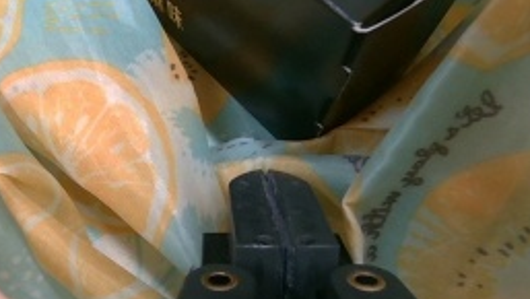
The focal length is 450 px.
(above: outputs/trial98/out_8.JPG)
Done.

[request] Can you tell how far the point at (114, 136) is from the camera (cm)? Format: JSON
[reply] {"estimate_cm": 9.7}
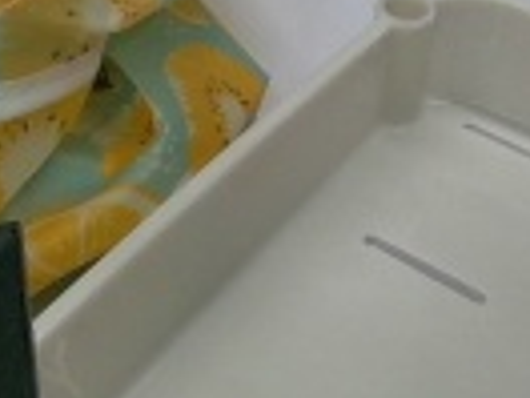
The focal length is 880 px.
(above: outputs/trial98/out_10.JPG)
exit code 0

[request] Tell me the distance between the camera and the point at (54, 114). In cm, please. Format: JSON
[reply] {"estimate_cm": 17.9}
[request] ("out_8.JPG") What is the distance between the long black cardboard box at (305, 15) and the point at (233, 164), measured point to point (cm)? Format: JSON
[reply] {"estimate_cm": 4.2}
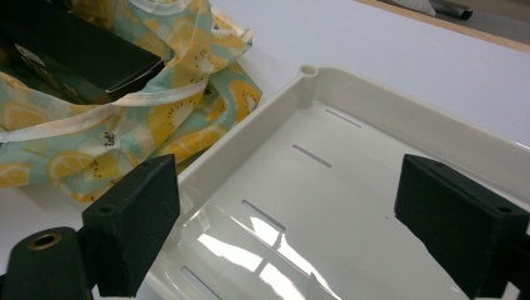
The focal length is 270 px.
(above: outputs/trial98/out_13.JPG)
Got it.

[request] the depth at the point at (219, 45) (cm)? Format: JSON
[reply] {"estimate_cm": 18.8}
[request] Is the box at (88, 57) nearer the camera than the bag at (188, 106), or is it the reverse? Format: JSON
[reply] {"estimate": "bag"}
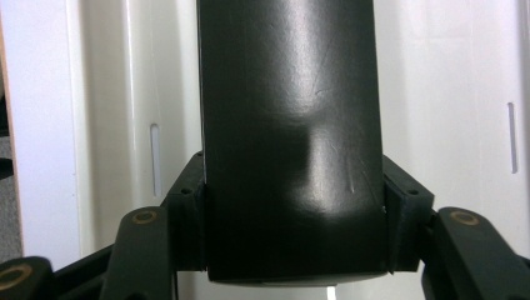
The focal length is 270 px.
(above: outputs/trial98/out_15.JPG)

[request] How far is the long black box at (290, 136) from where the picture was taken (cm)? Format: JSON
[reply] {"estimate_cm": 7.8}
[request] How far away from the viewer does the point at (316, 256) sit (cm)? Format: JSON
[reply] {"estimate_cm": 7.7}
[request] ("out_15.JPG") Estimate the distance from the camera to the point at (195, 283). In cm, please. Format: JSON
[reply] {"estimate_cm": 11.8}
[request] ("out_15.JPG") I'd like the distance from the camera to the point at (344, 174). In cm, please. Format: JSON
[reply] {"estimate_cm": 7.8}
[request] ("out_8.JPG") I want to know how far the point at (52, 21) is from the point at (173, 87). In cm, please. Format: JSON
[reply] {"estimate_cm": 3.6}
